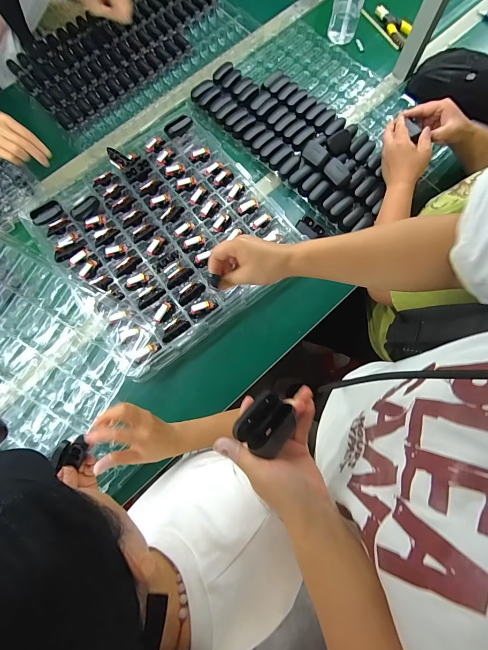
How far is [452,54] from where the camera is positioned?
2.422 ft

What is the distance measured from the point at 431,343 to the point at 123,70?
948 millimetres

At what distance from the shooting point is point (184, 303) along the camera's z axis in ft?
2.034

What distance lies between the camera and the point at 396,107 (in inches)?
30.05

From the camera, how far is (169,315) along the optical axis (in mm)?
612

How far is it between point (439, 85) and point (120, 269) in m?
0.868

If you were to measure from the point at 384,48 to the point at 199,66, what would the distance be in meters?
0.505

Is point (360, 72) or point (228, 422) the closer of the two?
point (228, 422)

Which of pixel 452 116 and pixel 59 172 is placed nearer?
pixel 452 116

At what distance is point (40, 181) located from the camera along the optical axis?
696 mm

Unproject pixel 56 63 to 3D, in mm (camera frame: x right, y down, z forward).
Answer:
(-480, -671, 786)

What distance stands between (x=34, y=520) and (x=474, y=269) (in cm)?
44.4

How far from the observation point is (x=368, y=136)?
74.0cm

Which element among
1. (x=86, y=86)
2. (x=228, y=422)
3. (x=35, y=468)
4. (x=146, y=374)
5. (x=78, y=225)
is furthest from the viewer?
(x=86, y=86)

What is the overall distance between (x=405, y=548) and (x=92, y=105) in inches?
39.56

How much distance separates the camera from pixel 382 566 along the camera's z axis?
22.7cm

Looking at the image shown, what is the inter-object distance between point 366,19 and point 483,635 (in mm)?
1245

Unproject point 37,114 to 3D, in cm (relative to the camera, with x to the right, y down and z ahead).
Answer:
(-50.2, -51.2, 74.5)

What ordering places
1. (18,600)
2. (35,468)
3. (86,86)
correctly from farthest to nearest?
1. (86,86)
2. (35,468)
3. (18,600)

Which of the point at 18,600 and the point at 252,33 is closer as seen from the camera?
the point at 18,600

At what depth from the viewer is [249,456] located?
0.299 m

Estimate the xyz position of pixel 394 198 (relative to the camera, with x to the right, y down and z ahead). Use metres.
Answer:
(0.302, -0.255, 0.615)

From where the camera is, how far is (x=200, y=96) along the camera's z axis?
0.761m
